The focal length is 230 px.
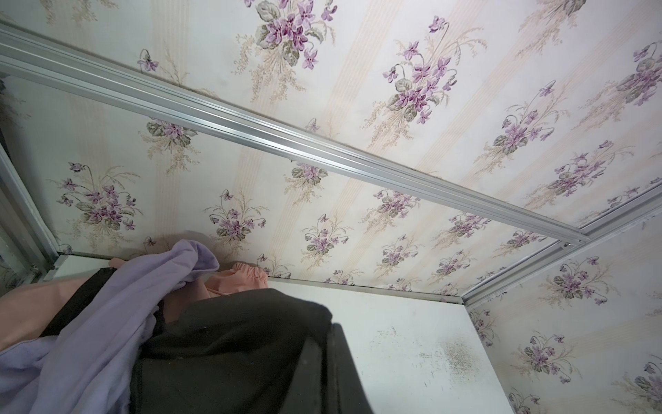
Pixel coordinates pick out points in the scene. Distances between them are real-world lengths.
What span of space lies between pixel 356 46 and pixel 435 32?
10.9 centimetres

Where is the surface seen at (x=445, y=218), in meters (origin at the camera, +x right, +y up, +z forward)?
(0.302, -0.034, 0.589)

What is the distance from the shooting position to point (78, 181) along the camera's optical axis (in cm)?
39.5

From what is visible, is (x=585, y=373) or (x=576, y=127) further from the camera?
(x=585, y=373)

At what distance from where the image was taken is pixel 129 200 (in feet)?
1.413

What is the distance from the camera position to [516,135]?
0.438 m

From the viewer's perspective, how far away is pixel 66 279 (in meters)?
0.417

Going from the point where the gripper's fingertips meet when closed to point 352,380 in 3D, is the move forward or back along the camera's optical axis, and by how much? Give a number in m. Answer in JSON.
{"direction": "back", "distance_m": 0.029}

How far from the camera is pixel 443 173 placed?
485 millimetres

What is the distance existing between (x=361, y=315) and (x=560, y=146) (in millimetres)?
567

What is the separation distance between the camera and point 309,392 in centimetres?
6.2

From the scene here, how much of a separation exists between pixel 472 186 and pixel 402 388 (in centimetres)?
47.7

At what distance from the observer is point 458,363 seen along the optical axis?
0.673 meters

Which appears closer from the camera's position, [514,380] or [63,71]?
[63,71]

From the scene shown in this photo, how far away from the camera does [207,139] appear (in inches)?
15.13

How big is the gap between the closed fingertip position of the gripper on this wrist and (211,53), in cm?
35.1

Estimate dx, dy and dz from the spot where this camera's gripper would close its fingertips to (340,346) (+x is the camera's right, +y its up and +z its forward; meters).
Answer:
(0.005, 0.006, -0.016)

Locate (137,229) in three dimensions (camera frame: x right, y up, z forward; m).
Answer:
(-0.381, -0.048, 0.468)

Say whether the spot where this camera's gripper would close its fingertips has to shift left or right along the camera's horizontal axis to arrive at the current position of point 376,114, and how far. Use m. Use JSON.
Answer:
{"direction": "right", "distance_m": 0.084}

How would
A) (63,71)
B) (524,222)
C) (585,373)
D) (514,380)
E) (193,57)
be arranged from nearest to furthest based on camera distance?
1. (63,71)
2. (193,57)
3. (524,222)
4. (585,373)
5. (514,380)

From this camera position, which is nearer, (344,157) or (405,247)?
(344,157)

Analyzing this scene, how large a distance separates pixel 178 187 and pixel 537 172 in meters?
0.738

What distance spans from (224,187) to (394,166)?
317 millimetres

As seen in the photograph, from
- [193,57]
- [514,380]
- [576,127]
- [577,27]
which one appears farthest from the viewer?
[514,380]

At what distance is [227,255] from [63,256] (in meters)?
0.299

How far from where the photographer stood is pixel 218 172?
1.396 feet

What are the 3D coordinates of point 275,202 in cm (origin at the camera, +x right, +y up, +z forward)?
(-10.8, 0.3, 48.7)
